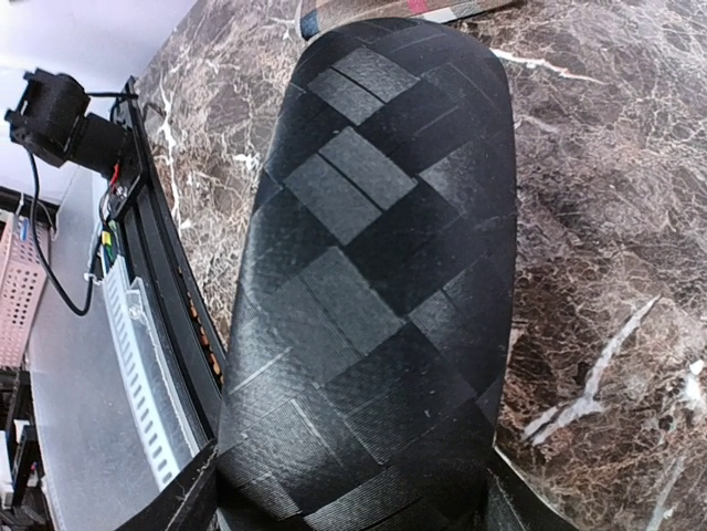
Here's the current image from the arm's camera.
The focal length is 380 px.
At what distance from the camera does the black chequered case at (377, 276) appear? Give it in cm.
About 7.2 centimetres
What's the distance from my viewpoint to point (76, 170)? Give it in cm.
About 53.8 centimetres
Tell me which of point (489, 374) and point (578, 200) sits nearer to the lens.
Point (489, 374)
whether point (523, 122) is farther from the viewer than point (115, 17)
No
